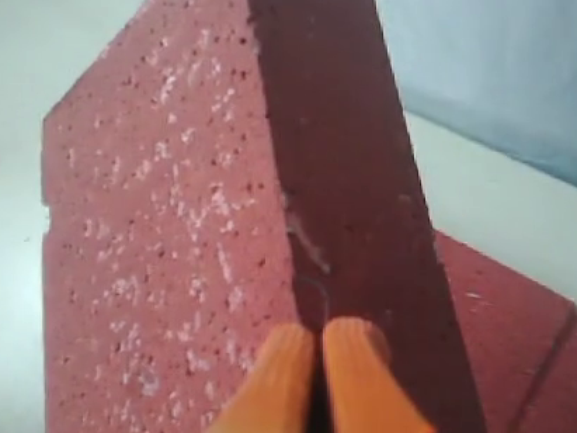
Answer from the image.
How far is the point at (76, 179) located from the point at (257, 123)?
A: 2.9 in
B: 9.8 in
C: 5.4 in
A
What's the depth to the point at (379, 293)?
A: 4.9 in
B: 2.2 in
A
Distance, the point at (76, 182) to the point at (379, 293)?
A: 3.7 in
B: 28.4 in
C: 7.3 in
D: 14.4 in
A
